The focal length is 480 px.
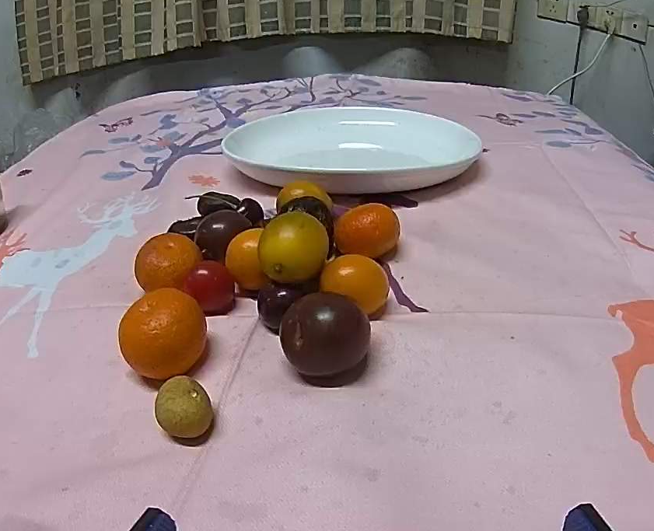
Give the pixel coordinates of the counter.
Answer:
[447, 469]

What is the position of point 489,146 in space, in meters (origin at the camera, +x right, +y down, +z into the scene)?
(0.183, -0.145, 0.526)

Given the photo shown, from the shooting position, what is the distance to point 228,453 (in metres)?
0.179

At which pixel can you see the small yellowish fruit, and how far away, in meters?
(184, 406), 0.184 meters

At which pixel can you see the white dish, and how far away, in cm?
[353, 150], 51.0 cm

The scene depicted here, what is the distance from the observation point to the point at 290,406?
202 millimetres

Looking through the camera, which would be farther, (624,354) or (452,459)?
(624,354)

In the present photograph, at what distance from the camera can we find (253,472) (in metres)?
0.170

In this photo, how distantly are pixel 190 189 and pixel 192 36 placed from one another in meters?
0.830

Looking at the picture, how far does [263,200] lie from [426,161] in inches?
6.91

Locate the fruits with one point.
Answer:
(255,279)

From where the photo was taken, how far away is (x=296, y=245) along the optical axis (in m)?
0.243

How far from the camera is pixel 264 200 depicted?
404mm

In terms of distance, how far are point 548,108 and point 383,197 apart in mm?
503

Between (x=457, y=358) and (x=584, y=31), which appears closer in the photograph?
(x=457, y=358)

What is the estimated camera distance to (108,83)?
1307 mm

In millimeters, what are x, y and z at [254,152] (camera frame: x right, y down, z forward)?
(-77, -122, 499)

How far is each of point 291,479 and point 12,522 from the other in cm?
12.4

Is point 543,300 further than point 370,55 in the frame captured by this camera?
No

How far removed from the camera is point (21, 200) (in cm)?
49.7

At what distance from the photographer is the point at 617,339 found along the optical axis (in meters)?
0.228
